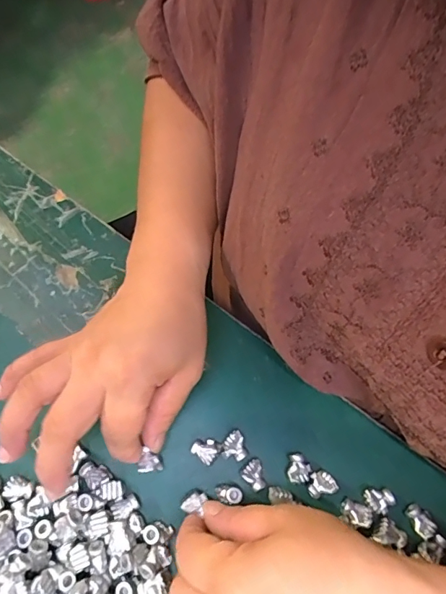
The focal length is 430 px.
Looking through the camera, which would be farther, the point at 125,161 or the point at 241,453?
the point at 125,161

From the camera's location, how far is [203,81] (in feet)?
0.911

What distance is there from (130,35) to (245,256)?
147.6 centimetres

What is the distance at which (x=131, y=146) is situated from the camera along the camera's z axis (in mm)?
1254

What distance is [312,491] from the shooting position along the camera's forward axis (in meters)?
0.263

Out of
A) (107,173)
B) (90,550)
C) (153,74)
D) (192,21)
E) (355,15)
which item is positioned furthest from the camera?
(107,173)

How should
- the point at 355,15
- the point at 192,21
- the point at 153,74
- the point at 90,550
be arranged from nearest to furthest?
the point at 355,15, the point at 90,550, the point at 192,21, the point at 153,74

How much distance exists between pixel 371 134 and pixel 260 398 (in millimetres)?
180

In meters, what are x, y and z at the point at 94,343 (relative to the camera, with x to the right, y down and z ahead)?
(-0.072, 0.026, 0.240)

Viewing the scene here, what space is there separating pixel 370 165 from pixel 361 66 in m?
0.038

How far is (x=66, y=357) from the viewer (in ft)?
0.800

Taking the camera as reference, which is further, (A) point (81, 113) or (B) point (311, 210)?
(A) point (81, 113)

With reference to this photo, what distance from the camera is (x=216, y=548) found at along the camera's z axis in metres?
0.206

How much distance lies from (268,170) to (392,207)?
64 mm

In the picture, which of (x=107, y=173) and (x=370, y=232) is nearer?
(x=370, y=232)

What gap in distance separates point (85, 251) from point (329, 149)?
20.1 cm

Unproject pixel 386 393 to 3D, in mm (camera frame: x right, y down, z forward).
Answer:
(82, 48, 215)

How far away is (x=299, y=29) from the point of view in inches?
7.25

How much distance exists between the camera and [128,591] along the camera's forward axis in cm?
23.7

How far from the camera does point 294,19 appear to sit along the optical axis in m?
0.185

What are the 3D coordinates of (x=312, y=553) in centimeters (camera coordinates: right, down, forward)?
(4.0, 11.6, 19.3)

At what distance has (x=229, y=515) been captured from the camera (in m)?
0.237

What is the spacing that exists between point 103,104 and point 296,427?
1.306 m
